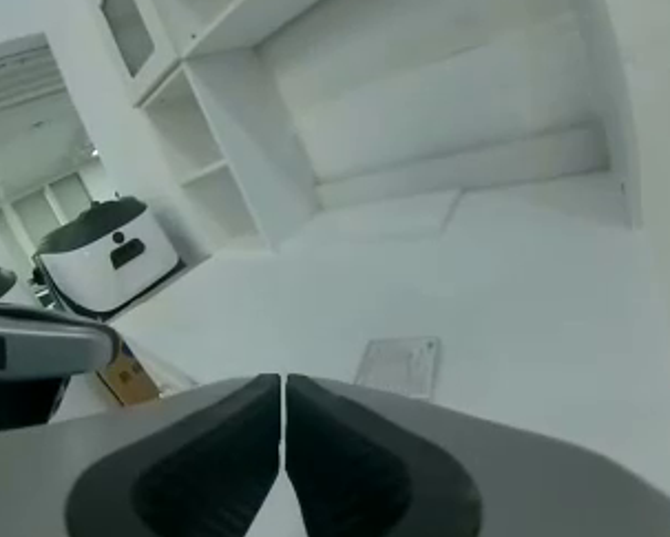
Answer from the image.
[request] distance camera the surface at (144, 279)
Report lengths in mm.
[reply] about 1311 millimeters
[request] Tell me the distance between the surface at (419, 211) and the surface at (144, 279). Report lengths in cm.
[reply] about 118.7 centimeters
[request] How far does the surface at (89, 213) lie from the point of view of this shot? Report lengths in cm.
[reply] about 117.4 centimeters
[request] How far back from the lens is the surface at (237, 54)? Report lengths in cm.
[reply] about 70.2 centimeters
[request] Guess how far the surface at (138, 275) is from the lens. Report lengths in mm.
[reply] about 1286 millimeters
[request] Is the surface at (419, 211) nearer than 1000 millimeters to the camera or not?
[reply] yes
